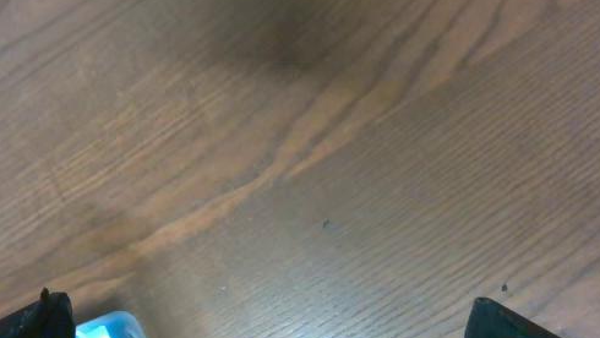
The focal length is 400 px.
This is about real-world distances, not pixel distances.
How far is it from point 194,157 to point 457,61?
20.6 centimetres

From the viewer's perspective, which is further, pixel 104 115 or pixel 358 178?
pixel 104 115

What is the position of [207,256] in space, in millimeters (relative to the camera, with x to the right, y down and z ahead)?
(-71, 67, 300)

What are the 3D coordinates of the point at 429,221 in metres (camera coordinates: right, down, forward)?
(0.090, 0.037, 0.285)

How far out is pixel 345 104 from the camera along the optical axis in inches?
11.74

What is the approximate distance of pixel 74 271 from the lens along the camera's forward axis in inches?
12.23

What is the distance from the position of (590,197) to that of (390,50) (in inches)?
6.55

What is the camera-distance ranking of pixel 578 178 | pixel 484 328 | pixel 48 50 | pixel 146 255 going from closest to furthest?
pixel 484 328 → pixel 578 178 → pixel 146 255 → pixel 48 50

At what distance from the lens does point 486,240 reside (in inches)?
11.02

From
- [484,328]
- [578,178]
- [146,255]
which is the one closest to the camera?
[484,328]

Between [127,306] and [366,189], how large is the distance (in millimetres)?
208

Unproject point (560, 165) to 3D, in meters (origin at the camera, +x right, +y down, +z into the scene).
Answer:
(0.174, -0.002, 0.279)

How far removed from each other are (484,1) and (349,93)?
11.3cm

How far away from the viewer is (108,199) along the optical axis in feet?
1.03

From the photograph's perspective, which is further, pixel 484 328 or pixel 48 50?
pixel 48 50

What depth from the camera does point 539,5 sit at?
0.29 m

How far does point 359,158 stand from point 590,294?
0.17m

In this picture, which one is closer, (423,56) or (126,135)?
(423,56)

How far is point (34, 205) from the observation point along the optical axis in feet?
1.05

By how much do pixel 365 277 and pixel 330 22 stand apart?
19.0 cm

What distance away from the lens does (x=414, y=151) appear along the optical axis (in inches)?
11.42

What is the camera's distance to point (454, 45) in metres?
0.29

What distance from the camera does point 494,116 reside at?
11.27 inches
